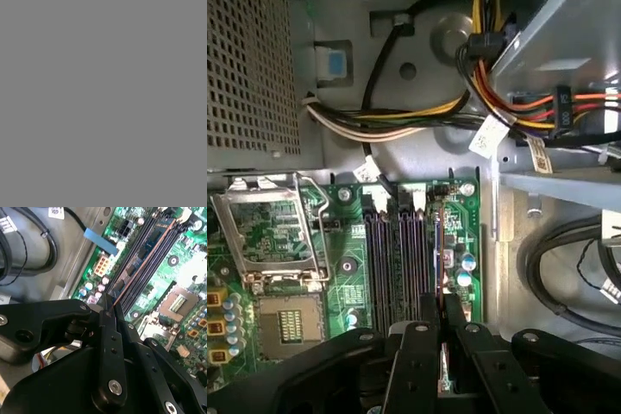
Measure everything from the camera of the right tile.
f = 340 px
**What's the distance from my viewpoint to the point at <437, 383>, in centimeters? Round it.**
8 centimeters

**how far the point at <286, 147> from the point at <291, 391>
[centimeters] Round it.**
10 centimeters

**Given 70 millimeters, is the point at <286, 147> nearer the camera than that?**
no

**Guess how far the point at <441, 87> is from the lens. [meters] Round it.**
0.20 meters

